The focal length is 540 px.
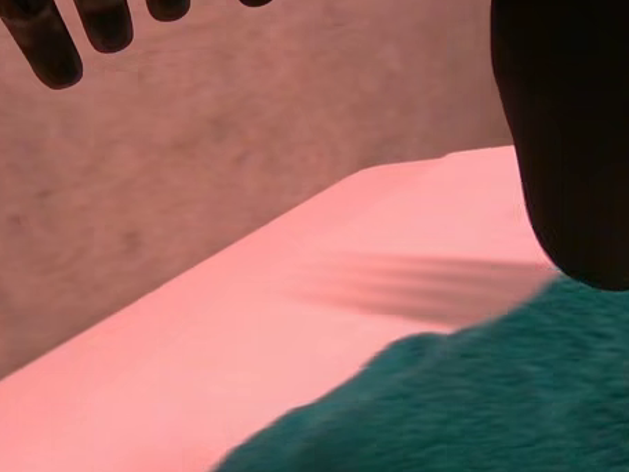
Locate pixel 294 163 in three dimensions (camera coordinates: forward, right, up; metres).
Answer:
(0.859, -0.033, 0.116)

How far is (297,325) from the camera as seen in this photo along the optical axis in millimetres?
458

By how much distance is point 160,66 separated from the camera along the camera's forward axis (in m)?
0.697

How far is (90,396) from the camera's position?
1.494ft

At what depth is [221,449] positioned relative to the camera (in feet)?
1.086

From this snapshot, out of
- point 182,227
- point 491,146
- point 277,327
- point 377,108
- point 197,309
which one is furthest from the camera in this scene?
point 491,146

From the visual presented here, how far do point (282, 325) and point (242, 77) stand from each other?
1.484 ft

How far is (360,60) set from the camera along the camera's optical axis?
95.9 cm

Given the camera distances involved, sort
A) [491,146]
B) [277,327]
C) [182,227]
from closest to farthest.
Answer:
[277,327], [182,227], [491,146]

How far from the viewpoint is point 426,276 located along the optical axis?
46.6 cm

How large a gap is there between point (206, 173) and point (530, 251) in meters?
0.453

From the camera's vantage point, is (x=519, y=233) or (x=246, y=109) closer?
(x=519, y=233)

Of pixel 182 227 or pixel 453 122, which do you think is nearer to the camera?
pixel 182 227

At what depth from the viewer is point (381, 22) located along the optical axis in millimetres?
996

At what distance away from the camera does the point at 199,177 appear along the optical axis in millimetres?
740

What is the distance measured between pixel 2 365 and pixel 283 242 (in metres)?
0.354

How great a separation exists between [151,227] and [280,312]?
282 mm

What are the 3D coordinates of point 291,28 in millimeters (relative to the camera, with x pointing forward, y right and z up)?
(850, -37, 333)

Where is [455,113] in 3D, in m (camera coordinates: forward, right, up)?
(1.161, 0.298, 0.260)

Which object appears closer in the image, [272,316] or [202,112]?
[272,316]

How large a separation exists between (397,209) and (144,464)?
0.421 meters

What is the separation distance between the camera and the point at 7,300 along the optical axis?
0.577m

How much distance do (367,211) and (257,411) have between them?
385 mm
